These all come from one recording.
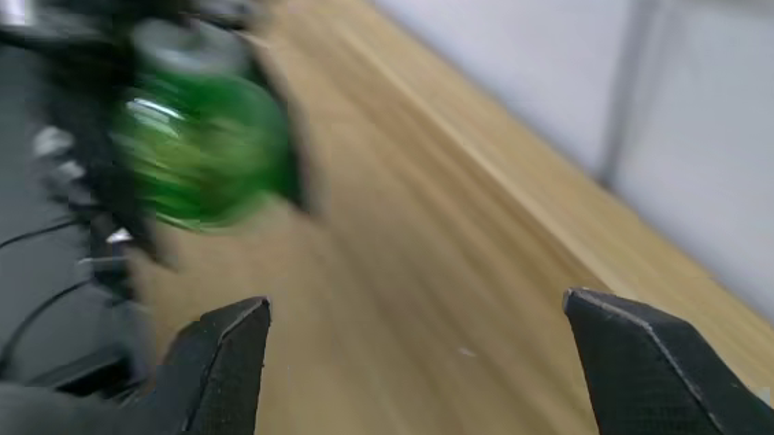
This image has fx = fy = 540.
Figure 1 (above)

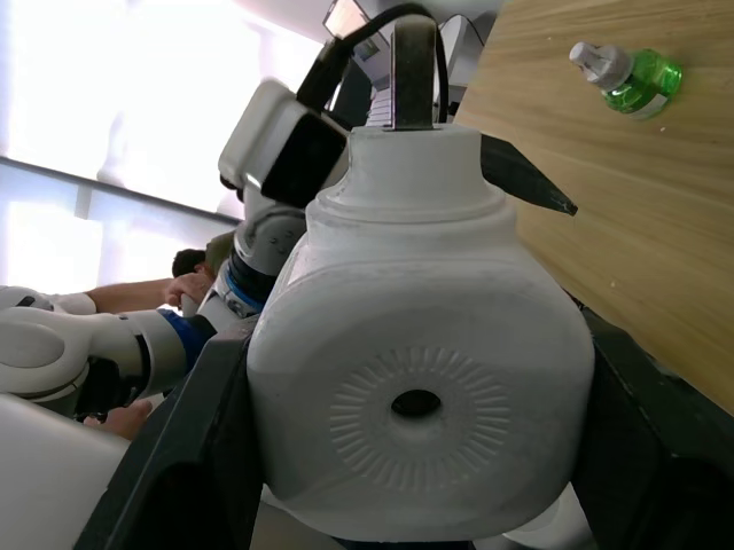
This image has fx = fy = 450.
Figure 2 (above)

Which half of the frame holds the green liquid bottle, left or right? Right
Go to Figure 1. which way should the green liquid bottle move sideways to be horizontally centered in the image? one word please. Right
